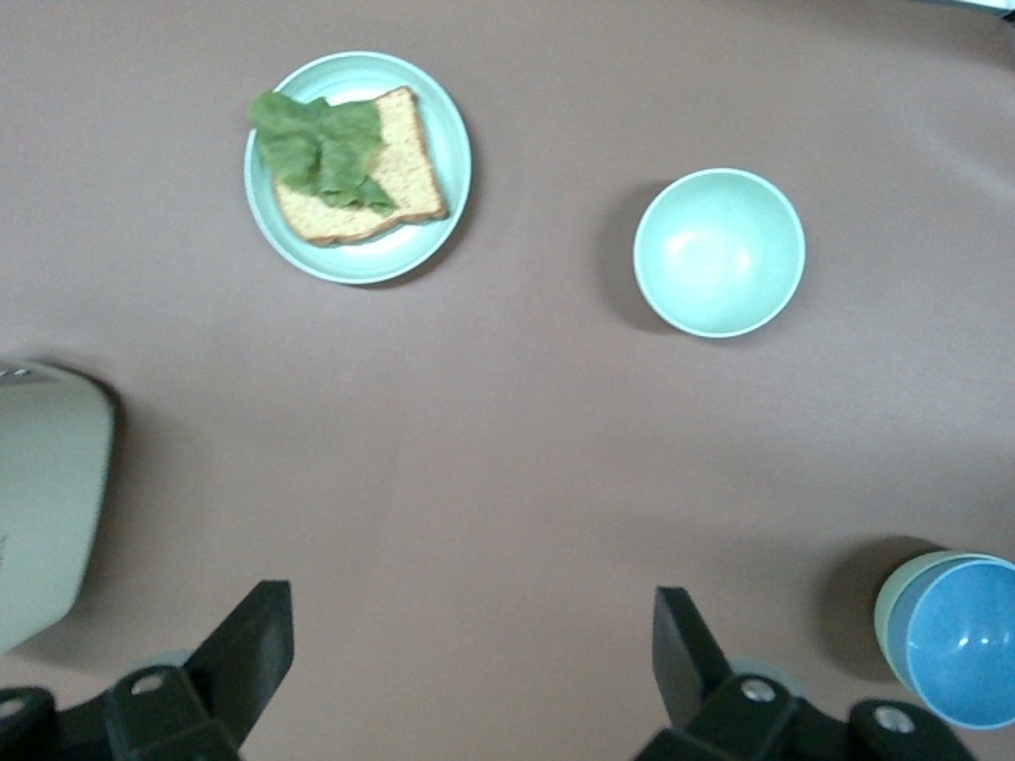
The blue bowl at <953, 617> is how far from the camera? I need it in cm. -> 53.4cm
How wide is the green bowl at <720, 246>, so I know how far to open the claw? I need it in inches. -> 5.3in
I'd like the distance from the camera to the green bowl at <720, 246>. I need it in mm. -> 540mm
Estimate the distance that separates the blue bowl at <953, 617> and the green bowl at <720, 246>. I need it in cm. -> 38.5cm
